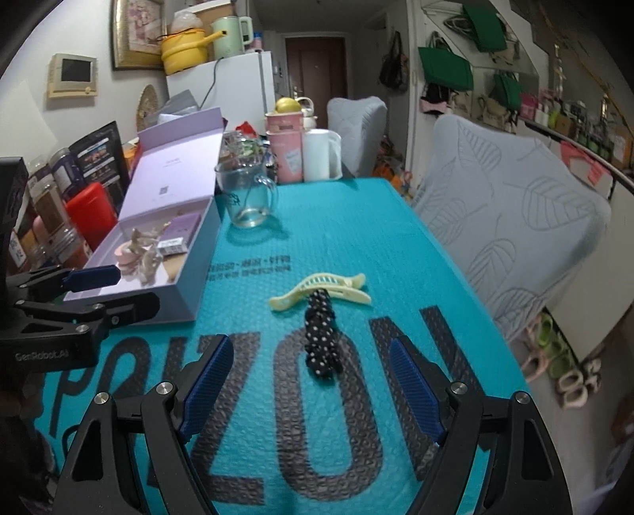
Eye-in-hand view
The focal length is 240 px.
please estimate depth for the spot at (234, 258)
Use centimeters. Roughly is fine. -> The camera is 34 cm from the spot at (234, 258).
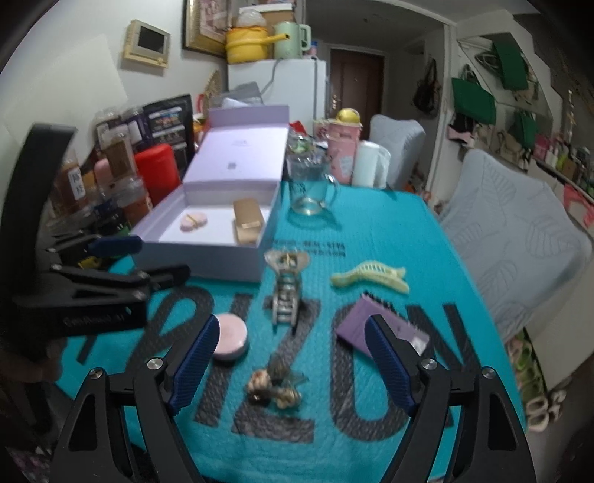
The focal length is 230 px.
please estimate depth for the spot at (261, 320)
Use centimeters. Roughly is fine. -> The camera is 26 cm from the spot at (261, 320).
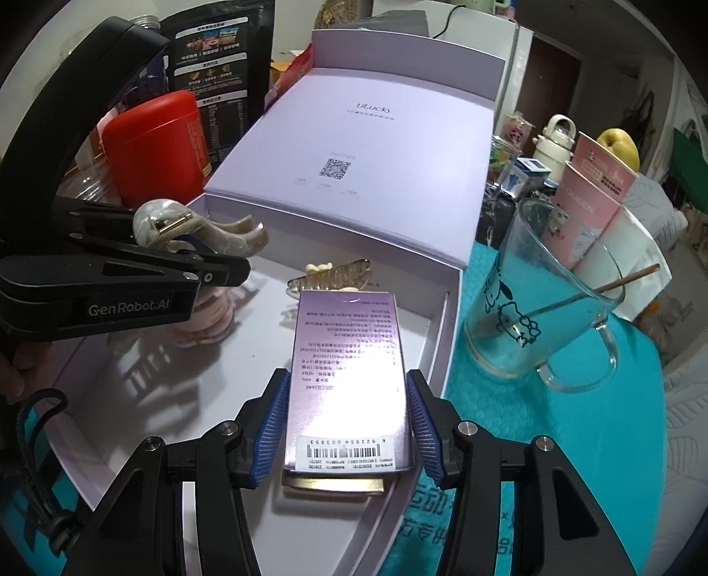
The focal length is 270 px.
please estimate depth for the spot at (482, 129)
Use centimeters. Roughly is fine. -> The camera is 19 cm from the spot at (482, 129).
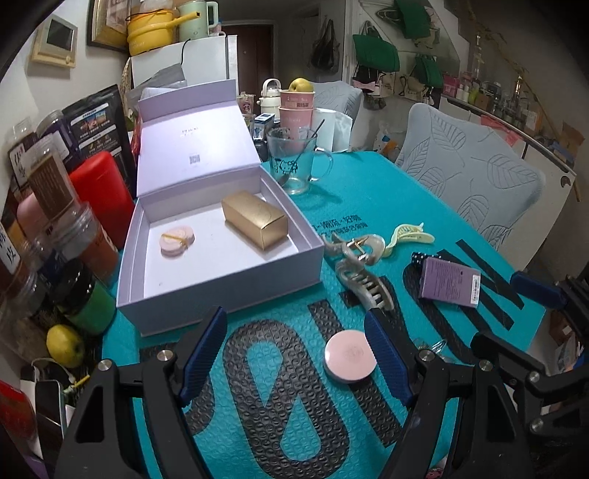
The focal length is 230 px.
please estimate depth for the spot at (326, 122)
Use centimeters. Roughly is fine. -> The camera is 48 cm from the spot at (326, 122).
